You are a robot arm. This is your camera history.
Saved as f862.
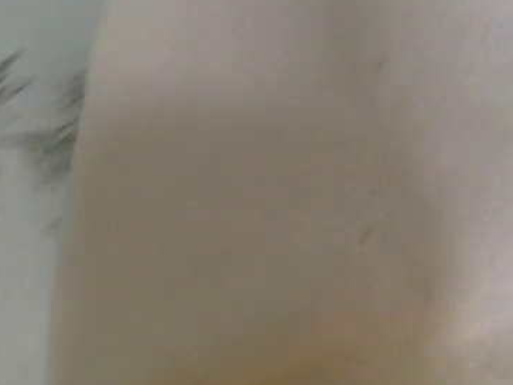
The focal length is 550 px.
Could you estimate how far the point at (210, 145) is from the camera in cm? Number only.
8.0

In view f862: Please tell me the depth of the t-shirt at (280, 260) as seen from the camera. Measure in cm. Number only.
8.2

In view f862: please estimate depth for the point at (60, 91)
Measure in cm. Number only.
7.9

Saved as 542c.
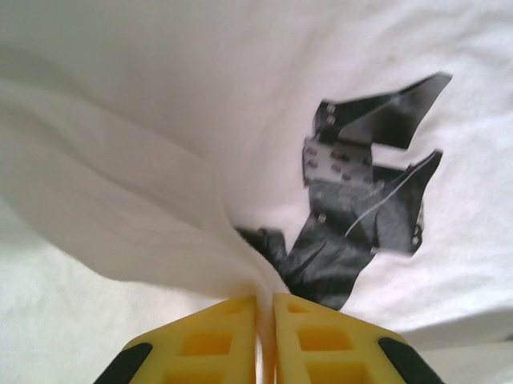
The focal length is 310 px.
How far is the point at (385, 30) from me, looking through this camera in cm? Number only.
12.0

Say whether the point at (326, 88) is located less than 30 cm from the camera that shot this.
Yes

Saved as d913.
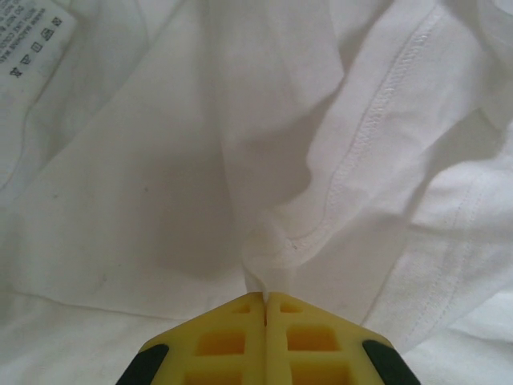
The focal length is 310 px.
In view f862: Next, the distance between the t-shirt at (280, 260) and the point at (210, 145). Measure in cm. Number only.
2.0

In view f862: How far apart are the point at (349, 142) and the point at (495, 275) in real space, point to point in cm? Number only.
3.2

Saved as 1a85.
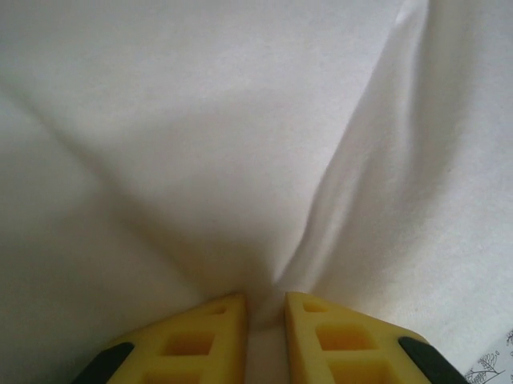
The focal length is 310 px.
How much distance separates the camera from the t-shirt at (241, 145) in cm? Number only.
9.4

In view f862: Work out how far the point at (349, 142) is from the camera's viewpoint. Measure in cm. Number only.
8.1

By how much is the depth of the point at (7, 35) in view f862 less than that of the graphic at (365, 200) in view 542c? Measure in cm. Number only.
5.7

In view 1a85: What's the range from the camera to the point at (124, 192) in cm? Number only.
8.1

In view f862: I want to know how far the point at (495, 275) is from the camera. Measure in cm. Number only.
8.6

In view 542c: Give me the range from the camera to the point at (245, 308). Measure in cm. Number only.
7.9

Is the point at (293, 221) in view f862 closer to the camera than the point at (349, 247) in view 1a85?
Yes

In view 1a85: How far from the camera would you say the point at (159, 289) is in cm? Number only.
8.2

